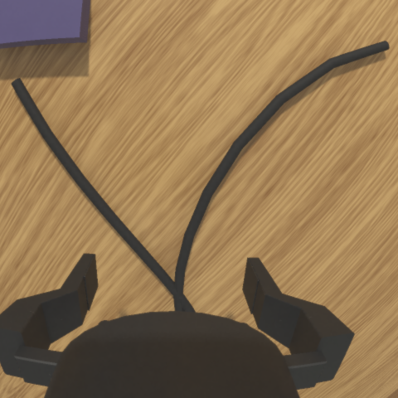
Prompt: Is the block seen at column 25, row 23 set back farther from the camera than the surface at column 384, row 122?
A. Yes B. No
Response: B

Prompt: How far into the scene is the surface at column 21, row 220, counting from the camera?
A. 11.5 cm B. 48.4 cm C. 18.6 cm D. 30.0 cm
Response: C

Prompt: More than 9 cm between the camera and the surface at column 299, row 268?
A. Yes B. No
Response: A

